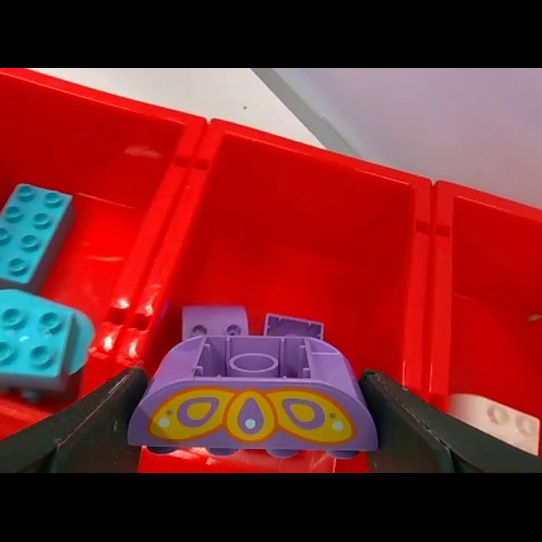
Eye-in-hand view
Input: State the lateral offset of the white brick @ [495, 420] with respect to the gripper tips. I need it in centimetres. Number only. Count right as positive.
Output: 12.9
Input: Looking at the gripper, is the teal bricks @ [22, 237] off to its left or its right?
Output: left
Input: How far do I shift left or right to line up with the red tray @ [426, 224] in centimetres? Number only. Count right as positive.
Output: 8.3
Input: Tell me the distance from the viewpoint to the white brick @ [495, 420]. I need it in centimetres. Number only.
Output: 26.0
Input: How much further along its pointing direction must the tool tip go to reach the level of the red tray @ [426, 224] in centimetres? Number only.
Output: 10.6
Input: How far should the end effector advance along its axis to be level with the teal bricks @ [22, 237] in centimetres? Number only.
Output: 12.0
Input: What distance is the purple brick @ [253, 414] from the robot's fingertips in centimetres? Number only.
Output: 4.3
